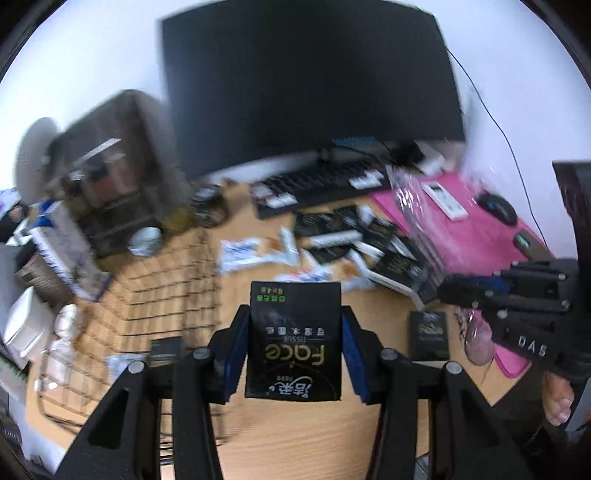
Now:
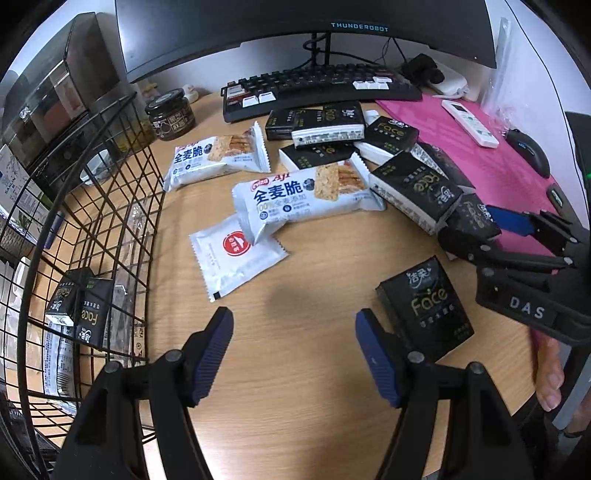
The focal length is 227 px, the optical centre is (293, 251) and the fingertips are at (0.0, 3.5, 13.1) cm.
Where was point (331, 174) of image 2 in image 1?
[338, 268]
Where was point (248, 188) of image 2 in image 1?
[287, 280]
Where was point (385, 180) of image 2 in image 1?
[373, 270]
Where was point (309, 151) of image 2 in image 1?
[324, 251]
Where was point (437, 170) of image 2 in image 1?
[410, 256]
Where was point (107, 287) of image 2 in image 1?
[173, 343]
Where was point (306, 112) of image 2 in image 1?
[319, 220]
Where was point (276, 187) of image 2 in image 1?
[304, 278]
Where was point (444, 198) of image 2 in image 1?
[416, 274]
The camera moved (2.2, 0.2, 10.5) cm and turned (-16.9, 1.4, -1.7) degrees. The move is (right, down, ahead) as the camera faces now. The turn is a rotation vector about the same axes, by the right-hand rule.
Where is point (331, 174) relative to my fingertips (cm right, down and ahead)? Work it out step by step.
Same point in image 1: (338, 268)
Lens distortion: too large to triangulate
Depth ≈ 16.6 cm
Right of the camera ≈ 2.9 cm
Down from the camera ≈ -5.9 cm
Offset = (right, down, depth) − fingertips = (2.9, -5.9, 16.6) − (0.0, 3.5, 13.1) = (2.9, -9.4, 3.5) cm
Between the fingers? no
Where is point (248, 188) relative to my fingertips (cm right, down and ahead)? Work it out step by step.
Same point in image 1: (287, 280)
Lens distortion: too large to triangulate
Depth ≈ 16.7 cm
Right of the camera ≈ -3.4 cm
Down from the camera ≈ -4.8 cm
Offset = (right, down, depth) − fingertips = (-3.4, -4.8, 16.7) − (0.0, 3.5, 13.1) = (-3.4, -8.3, 3.6) cm
Between the fingers? no
